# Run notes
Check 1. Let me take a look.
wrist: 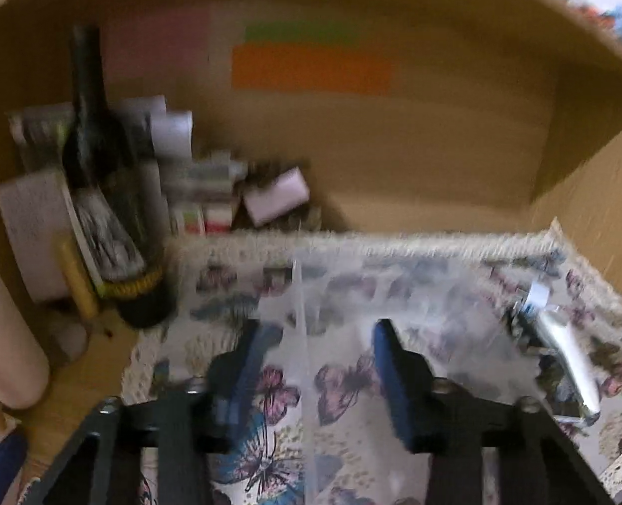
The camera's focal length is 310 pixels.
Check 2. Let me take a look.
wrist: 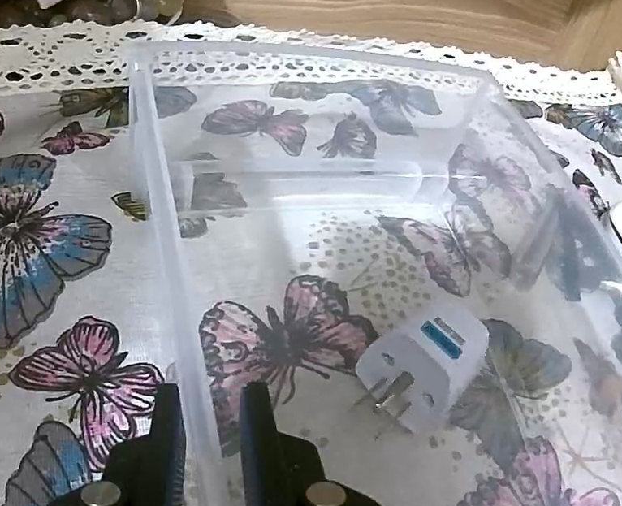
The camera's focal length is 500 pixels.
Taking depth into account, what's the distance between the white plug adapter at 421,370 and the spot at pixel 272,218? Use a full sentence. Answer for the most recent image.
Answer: The Euclidean distance from the white plug adapter at 421,370 to the spot at pixel 272,218 measures 9.6 cm.
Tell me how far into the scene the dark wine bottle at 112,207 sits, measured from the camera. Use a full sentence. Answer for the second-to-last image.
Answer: In camera coordinates, the dark wine bottle at 112,207 has a depth of 20.8 cm.
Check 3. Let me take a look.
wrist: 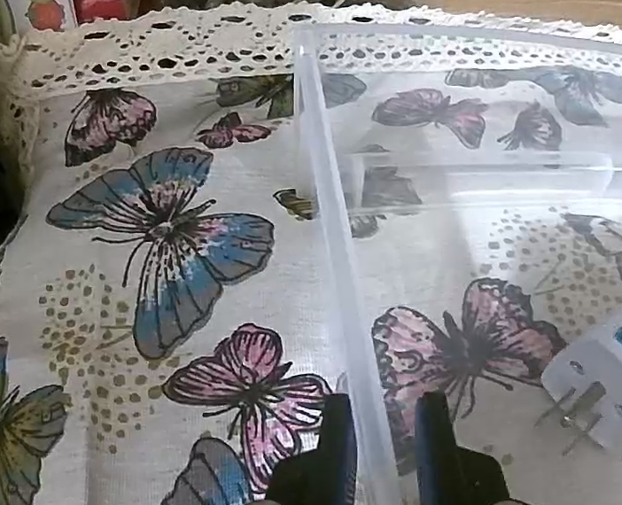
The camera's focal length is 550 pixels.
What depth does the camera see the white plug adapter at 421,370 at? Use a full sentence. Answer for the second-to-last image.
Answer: The depth of the white plug adapter at 421,370 is 17.0 cm.
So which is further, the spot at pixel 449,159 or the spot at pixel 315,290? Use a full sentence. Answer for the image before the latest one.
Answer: Comparing how far the spot at pixel 449,159 and the spot at pixel 315,290 are from the camera, the farther is the spot at pixel 449,159.
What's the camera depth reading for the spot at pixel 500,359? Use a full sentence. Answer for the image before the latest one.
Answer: The spot at pixel 500,359 lies at roughly 20.8 cm from the camera.
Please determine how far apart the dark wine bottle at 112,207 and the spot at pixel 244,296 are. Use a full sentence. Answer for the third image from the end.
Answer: A straight line from the dark wine bottle at 112,207 to the spot at pixel 244,296 would be 16.4 cm long.
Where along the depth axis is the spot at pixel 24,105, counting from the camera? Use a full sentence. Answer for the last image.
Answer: The camera depth at the spot at pixel 24,105 is 23.1 cm.
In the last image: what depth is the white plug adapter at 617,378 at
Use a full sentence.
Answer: The camera depth at the white plug adapter at 617,378 is 15.1 cm.
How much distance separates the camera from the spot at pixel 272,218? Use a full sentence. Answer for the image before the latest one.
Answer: The estimated depth of the spot at pixel 272,218 from the camera is 22.3 cm.
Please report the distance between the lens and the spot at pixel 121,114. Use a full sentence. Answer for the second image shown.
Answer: The camera depth at the spot at pixel 121,114 is 23.6 cm.
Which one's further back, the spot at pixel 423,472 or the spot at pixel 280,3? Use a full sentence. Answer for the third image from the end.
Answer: Looking at the spot at pixel 423,472 and the spot at pixel 280,3, the one further back is the spot at pixel 280,3.
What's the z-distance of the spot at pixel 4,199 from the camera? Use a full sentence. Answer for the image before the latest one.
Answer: The spot at pixel 4,199 sits 18.6 cm from the camera.
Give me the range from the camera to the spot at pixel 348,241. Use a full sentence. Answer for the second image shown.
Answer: The distance from the camera to the spot at pixel 348,241 is 22.6 cm.
